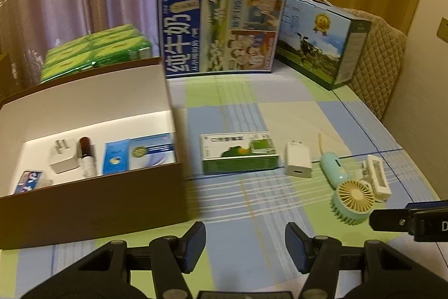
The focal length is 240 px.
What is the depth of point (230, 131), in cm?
42.6
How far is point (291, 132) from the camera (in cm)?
44.5
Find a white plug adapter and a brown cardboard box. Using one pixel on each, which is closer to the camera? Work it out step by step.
White plug adapter: pixel (298, 162), depth ≈ 36.2 cm
Brown cardboard box: pixel (99, 207), depth ≈ 21.9 cm
Comparison: 21.9 < 36.2
Closer to the camera: brown cardboard box
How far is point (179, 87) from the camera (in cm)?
50.5
